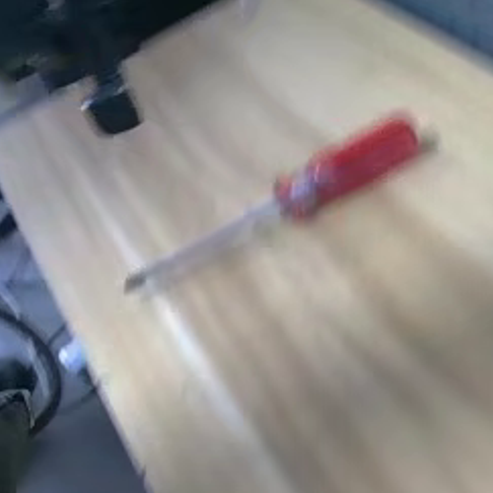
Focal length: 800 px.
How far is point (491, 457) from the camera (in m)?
0.317
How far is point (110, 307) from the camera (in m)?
0.446
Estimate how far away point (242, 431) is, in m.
0.363
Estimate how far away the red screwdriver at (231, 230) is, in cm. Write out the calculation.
True span ≈ 18.2 cm
Edges: (127, 287), (415, 130)
Apparent span = √((415 − 127)² + (287 − 130)²) = 328 px
Distance from the camera = focal length × true span ÷ apparent span = 800 × 18.2 ÷ 328 = 44.4 cm
